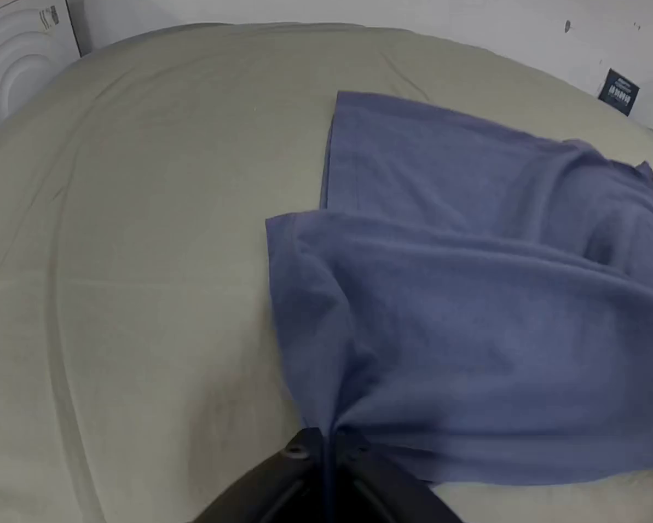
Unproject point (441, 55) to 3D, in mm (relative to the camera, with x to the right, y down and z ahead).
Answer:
(220, -407, 499)

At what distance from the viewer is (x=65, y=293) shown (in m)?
0.147

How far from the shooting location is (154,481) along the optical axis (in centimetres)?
9.5

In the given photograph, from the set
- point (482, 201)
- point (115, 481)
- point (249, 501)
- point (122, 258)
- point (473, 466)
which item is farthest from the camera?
point (482, 201)

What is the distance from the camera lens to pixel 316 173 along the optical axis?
0.212 meters

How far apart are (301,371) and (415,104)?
28.8cm

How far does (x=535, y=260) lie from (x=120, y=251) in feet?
0.839

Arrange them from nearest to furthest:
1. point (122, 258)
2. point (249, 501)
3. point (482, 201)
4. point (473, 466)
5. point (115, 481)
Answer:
point (249, 501), point (115, 481), point (473, 466), point (122, 258), point (482, 201)

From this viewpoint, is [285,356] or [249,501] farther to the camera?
[285,356]

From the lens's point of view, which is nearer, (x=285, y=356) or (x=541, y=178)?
(x=285, y=356)

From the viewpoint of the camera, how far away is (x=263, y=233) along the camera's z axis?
6.96 inches

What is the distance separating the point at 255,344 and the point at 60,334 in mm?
119

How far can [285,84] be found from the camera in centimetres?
31.8

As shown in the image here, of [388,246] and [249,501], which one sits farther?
[388,246]

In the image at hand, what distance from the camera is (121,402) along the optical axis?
0.114 meters

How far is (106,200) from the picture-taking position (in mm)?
196

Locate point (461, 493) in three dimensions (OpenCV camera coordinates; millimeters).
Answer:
(66, 110, 112)

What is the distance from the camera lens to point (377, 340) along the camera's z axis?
142mm

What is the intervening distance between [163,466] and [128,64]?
2.143 ft

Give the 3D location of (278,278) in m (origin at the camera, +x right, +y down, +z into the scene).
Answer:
(-0.025, 0.008, 0.157)

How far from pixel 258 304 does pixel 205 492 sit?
0.090 metres

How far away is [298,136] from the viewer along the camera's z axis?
24.4 centimetres

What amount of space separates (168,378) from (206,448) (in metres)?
0.037
